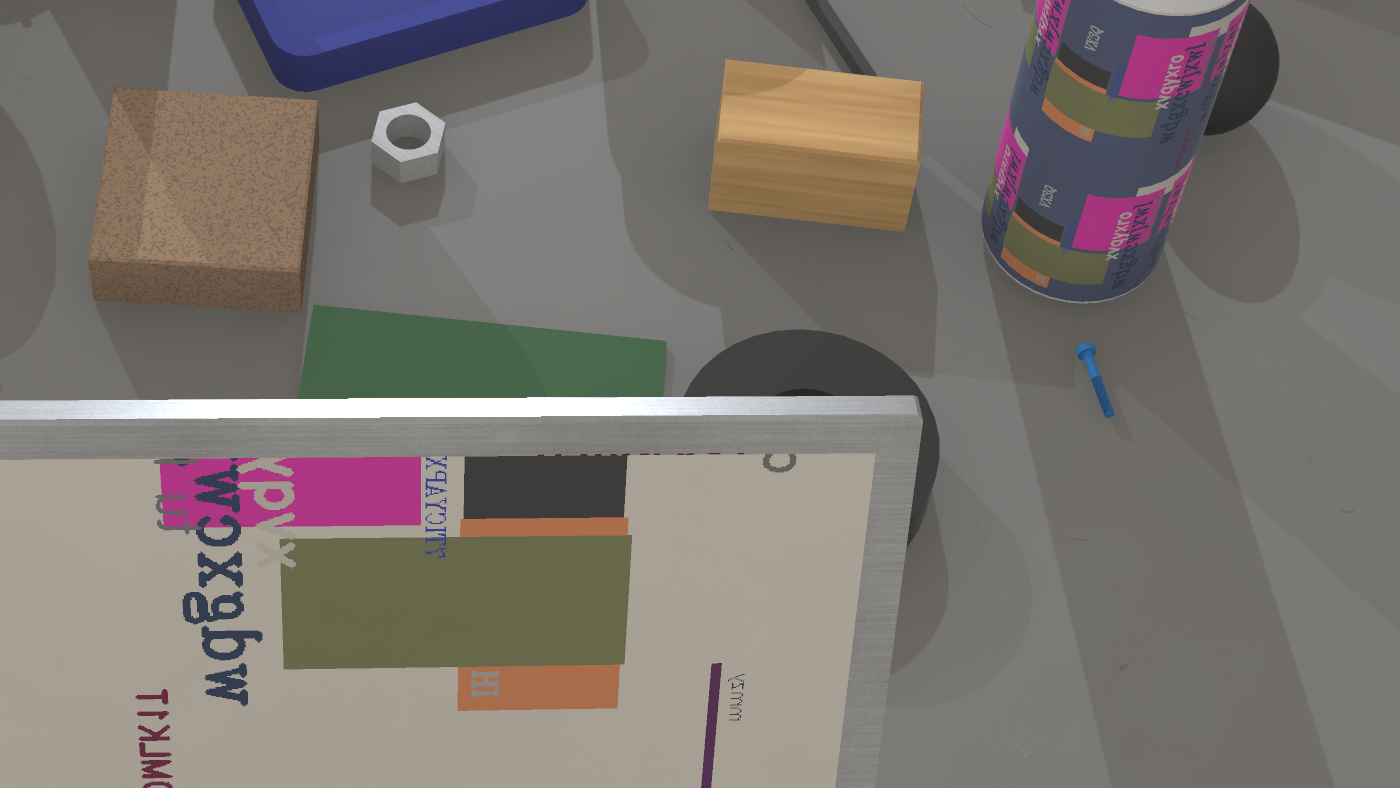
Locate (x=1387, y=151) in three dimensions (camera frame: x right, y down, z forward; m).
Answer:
(0.205, -0.072, 0.923)

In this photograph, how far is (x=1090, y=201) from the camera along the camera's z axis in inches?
33.01

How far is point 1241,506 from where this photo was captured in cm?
84.9

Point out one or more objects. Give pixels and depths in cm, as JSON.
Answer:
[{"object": "block", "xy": [816, 145], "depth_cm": 86.4}, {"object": "box", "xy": [205, 200], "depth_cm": 85.2}]

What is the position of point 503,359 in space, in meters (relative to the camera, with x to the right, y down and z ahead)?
(-0.054, -0.010, 0.853)

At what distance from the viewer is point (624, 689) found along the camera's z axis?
0.663m

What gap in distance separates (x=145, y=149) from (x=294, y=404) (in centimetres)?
26.5

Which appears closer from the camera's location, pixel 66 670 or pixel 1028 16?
pixel 66 670

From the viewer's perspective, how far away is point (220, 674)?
65.1 centimetres

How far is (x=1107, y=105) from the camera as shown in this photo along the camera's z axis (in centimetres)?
80.5

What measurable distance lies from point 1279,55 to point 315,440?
427 mm

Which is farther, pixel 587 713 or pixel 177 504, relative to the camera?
pixel 587 713

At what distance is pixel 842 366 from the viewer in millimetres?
840

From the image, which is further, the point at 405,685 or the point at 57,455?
the point at 405,685

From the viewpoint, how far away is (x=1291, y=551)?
84.2 centimetres

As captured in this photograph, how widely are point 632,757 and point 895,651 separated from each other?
15.4 cm

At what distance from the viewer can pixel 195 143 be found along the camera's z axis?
0.862 m

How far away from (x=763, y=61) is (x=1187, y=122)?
6.10 inches
